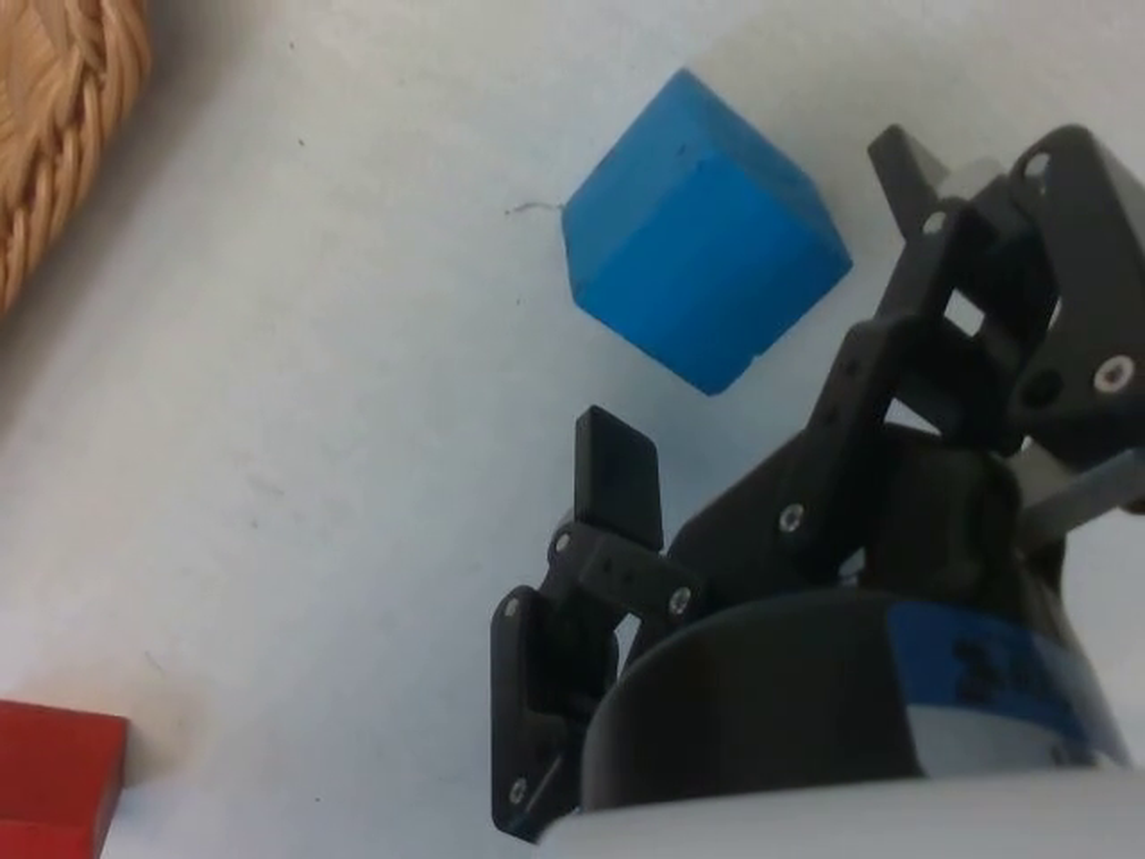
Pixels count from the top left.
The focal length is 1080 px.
distance camera the wicker basket
Round it. Tell me briefly.
It's 9 inches away.
How broad is the blue block seen at x=707, y=251? Round it. Tell me briefly.
I'd say 3 inches.
